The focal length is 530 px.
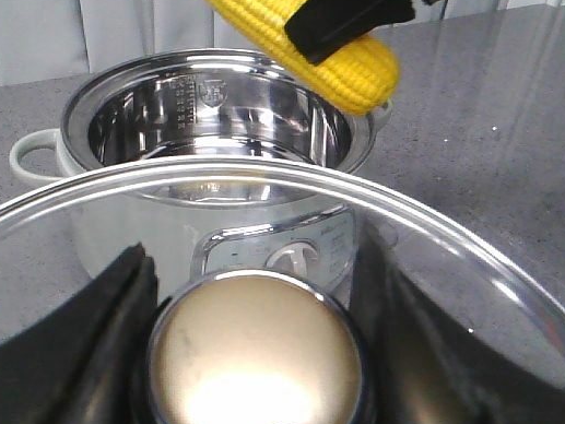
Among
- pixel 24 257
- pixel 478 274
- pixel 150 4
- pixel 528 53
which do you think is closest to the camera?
pixel 478 274

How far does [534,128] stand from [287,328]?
0.694m

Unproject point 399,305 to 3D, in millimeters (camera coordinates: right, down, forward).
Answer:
(20, 16, 96)

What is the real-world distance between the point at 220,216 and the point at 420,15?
82.3 cm

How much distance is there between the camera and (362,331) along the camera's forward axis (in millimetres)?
103

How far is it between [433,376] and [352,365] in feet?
0.050

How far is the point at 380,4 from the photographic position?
0.914 feet

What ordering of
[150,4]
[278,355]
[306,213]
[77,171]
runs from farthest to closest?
[150,4]
[77,171]
[306,213]
[278,355]

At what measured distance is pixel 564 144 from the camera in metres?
0.670

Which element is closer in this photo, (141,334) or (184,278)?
(141,334)

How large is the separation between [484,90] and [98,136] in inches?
22.92

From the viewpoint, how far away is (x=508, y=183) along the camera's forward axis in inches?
23.42

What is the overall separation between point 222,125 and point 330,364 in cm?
44.5

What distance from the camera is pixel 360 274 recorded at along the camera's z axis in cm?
11.7

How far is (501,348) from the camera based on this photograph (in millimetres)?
355

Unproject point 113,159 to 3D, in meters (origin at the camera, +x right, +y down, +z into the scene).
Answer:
(-0.140, -0.044, 0.437)

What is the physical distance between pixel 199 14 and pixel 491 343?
2.009 ft

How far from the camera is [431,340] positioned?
8.5cm

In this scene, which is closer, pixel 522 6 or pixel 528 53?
pixel 528 53

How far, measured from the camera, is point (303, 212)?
304 mm

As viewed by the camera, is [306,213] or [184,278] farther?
[184,278]

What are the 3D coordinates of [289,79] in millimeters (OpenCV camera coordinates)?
(6, -121, 482)

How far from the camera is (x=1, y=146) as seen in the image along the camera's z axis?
1.908 ft
